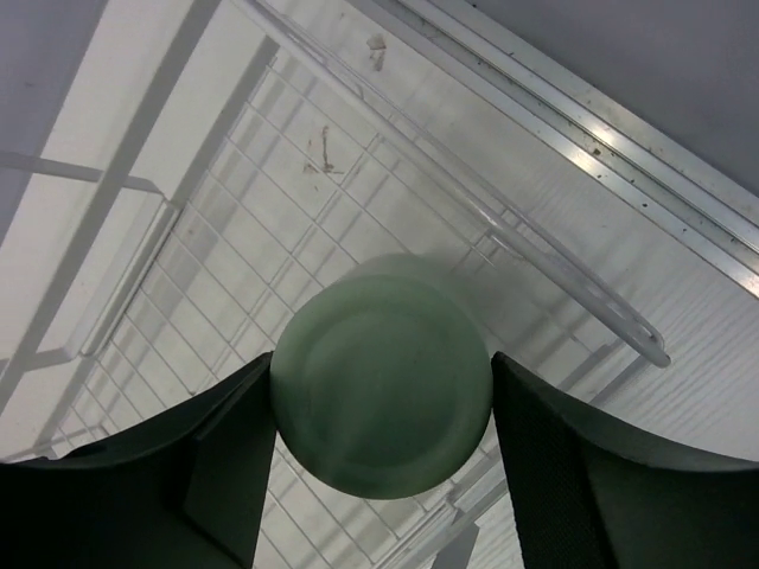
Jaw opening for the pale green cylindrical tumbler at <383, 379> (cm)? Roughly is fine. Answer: About 6 cm.
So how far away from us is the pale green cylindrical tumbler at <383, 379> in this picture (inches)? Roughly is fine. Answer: Depth: 5 in.
